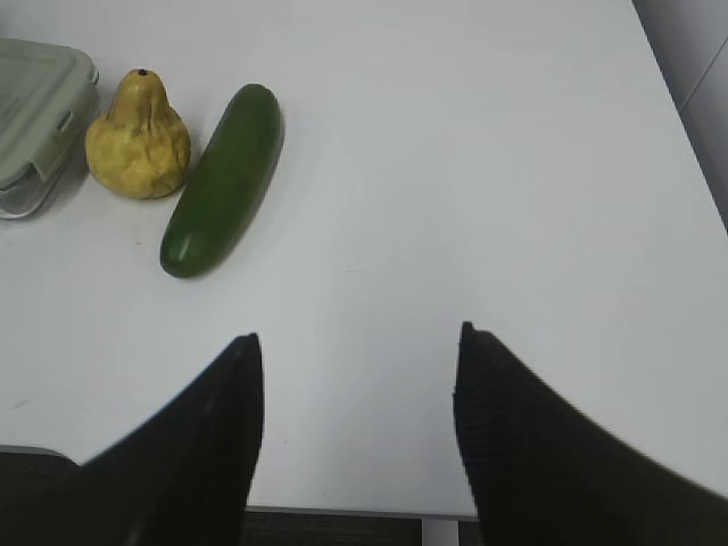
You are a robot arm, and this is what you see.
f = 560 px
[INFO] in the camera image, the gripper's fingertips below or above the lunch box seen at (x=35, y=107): below
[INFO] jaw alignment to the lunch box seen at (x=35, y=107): 21.5 centimetres left, 0.5 centimetres up
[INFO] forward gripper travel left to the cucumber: 27.3 centimetres
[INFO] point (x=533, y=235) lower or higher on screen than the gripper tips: higher
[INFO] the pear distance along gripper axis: 27.7 centimetres
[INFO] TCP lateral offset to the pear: 14.4 centimetres left
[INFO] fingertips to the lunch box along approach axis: 29.5 centimetres
